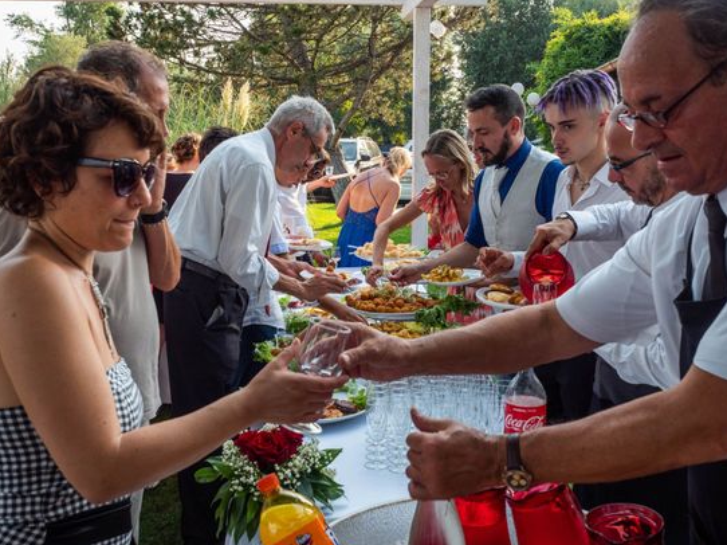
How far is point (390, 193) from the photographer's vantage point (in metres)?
7.56

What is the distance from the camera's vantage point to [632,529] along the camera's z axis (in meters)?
1.04

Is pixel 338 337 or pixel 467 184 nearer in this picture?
pixel 338 337

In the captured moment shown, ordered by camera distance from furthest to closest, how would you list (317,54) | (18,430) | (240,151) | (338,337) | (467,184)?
(317,54), (467,184), (240,151), (338,337), (18,430)

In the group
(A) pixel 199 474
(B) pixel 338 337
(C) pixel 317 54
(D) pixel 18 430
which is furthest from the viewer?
(C) pixel 317 54

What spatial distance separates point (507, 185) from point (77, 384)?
3.36 meters

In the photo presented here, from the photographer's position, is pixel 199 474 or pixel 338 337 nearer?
pixel 338 337

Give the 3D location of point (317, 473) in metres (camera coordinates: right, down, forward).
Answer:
(-0.13, 0.57, 2.04)

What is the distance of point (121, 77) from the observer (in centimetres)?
246

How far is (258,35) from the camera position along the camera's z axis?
14.6 m

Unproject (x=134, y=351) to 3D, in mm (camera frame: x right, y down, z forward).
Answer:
(-773, 265, 2441)

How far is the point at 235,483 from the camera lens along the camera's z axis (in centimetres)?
202

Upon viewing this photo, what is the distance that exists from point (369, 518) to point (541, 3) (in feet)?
103

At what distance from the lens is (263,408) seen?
1539 mm

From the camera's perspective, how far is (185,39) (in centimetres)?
1466

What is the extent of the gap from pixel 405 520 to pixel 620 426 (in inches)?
18.7

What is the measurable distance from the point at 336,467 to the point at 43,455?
3.16ft

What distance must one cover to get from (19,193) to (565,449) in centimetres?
123

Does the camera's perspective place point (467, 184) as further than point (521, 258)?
Yes

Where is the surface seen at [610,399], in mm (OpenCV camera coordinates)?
(899, 460, 2639)

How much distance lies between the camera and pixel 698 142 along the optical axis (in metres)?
1.43

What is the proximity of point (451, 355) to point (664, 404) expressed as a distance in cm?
71

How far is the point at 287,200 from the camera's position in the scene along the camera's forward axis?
6607 millimetres
